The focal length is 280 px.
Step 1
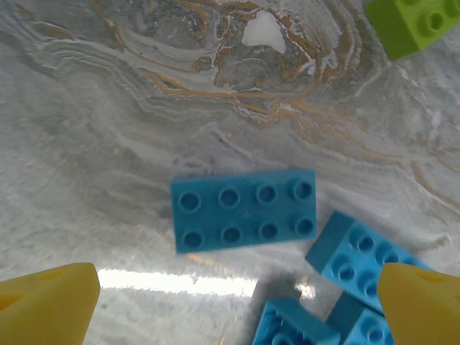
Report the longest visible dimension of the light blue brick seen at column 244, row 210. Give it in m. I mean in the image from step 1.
0.063
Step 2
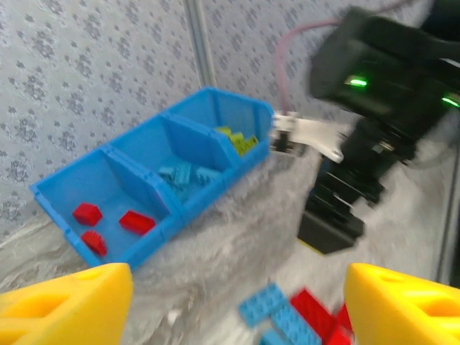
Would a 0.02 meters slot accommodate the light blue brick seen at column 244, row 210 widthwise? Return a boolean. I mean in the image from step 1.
false
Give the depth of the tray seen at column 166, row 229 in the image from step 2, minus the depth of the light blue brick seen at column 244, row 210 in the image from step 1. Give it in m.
0.351
